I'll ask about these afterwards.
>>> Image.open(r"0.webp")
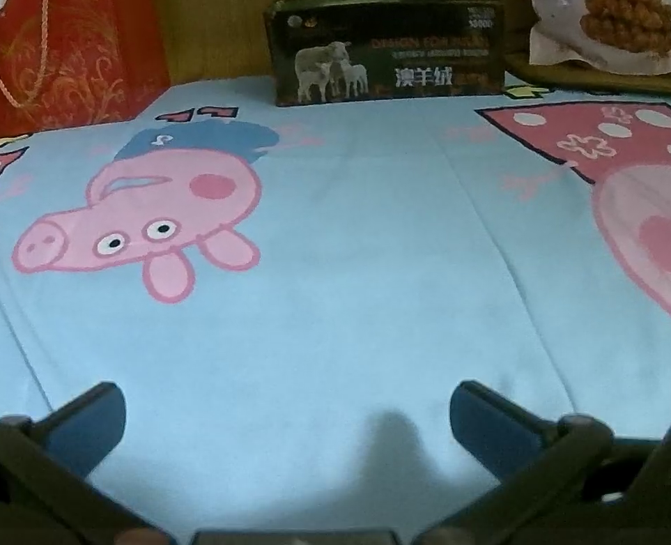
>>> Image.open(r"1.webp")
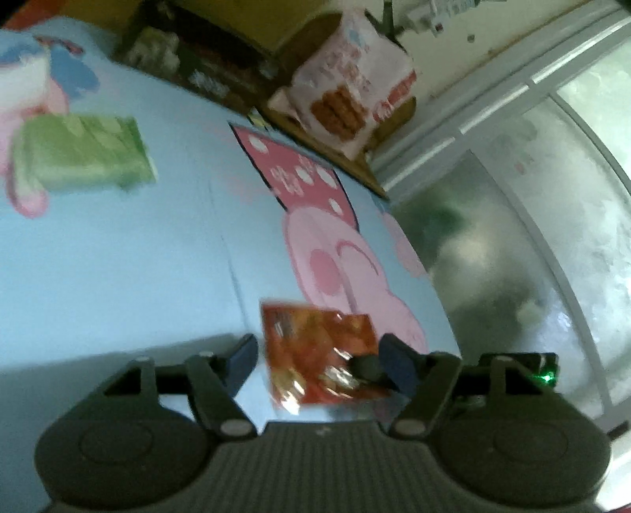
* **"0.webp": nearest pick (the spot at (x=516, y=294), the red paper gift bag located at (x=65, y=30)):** the spot at (x=516, y=294)
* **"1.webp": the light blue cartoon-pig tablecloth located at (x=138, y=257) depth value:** 5.1 inches
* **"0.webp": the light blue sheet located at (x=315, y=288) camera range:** 9.1 inches
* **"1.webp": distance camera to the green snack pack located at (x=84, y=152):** 4.1 inches
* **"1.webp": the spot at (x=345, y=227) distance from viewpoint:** 13.7 inches
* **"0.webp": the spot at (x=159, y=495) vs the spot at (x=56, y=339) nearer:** the spot at (x=159, y=495)
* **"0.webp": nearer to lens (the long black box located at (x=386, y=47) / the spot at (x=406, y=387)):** the spot at (x=406, y=387)
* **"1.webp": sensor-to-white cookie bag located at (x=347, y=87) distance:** 16.2 inches
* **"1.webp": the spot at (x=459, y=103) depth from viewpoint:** 23.5 inches
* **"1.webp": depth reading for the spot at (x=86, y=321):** 3.7 inches
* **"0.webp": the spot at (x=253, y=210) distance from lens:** 11.2 inches
